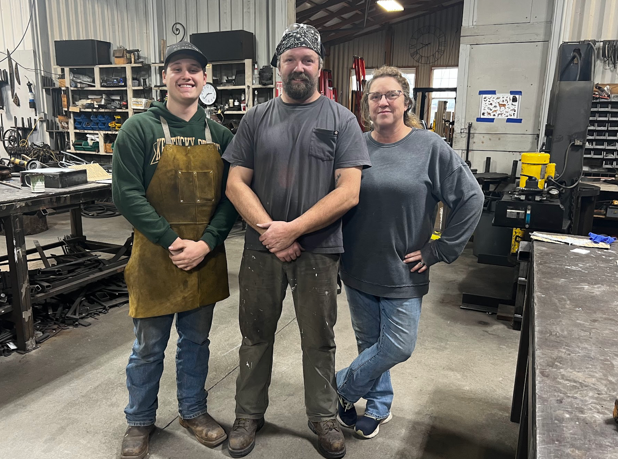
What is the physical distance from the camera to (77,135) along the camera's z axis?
24.2ft

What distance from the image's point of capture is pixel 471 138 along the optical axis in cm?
506

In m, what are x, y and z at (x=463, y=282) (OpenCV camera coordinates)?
(1.32, 0.45, 4.06)

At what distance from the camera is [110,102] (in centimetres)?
699

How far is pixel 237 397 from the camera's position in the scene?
1.82 metres

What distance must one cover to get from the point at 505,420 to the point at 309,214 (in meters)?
1.35

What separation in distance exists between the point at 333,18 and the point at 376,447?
35.7ft

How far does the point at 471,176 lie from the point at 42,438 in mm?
1962

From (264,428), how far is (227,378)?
48 centimetres

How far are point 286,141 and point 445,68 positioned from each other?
11856 mm

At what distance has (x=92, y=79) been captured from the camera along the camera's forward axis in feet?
23.6

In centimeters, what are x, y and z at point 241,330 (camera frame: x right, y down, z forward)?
(-25, 38, 177)

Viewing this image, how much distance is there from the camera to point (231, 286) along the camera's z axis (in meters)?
3.84

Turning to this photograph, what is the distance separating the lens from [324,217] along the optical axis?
1570mm

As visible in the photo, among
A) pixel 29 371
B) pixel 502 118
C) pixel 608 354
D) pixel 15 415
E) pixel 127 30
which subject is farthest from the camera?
pixel 127 30

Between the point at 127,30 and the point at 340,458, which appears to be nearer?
the point at 340,458

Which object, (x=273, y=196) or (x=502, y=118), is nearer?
(x=273, y=196)

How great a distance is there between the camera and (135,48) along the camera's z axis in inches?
272

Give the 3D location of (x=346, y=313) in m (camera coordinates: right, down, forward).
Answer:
(0.26, 0.60, 3.35)

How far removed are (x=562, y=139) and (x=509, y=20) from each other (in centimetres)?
164

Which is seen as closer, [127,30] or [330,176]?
[330,176]

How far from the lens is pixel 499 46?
483cm

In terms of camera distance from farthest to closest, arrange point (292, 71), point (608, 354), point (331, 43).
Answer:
point (331, 43) → point (292, 71) → point (608, 354)
